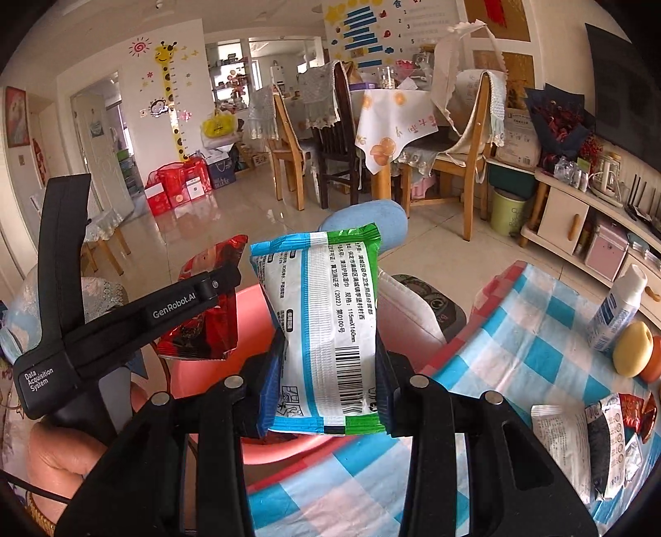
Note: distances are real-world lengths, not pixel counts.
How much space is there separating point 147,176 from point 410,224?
285.9cm

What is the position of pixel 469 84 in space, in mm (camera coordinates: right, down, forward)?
(771, -997, 928)

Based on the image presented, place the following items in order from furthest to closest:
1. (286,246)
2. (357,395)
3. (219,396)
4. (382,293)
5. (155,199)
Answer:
(155,199), (382,293), (286,246), (357,395), (219,396)

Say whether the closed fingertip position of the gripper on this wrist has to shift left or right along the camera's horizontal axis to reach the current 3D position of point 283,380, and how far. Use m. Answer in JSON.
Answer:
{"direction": "left", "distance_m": 0.018}

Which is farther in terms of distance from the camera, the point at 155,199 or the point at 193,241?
the point at 155,199

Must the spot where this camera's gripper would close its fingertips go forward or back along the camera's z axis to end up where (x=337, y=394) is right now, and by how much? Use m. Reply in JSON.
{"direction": "back", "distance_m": 0.038}

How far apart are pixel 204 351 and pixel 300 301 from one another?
94 millimetres

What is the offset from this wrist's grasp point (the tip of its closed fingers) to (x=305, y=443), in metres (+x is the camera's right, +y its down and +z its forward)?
(-0.016, 0.093, 0.027)

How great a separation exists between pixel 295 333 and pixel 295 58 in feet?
18.704

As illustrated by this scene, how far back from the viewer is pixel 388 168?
119.1 cm

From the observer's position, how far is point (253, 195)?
2.178 m

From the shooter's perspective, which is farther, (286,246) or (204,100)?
(204,100)

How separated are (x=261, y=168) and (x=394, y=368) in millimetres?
3336

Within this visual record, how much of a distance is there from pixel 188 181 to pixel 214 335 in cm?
277.8

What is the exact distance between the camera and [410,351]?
0.300 m

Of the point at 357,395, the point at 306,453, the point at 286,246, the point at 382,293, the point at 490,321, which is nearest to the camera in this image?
the point at 357,395

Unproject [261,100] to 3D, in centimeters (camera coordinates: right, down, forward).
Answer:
(-41.9, -109.5, 133.3)

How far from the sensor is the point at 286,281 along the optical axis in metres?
0.113

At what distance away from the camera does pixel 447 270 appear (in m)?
1.063

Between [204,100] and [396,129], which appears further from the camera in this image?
[204,100]

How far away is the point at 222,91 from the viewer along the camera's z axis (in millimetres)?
2895

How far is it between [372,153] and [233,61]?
3523 millimetres

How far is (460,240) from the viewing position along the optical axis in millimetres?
1229

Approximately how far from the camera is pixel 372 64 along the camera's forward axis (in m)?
1.610

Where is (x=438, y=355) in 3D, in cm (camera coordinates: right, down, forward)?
(12.9, 9.9, 26.2)

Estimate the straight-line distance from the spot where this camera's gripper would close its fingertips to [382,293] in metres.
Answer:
0.230

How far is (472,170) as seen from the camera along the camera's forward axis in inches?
39.32
